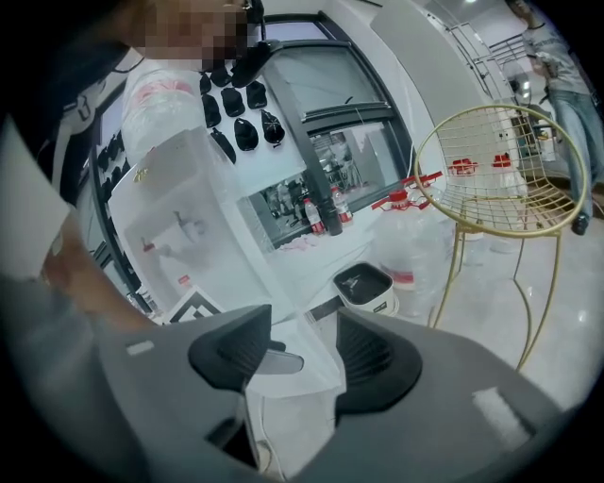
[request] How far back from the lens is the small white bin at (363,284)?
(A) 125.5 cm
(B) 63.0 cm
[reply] B
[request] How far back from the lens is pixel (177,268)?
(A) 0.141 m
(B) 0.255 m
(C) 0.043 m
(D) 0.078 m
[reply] B
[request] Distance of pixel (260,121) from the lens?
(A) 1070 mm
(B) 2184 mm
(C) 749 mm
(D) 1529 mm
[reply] C
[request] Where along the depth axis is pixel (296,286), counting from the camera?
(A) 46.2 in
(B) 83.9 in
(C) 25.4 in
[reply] C
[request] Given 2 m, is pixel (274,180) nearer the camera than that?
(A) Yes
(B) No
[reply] A
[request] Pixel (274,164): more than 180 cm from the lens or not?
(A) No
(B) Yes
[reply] A
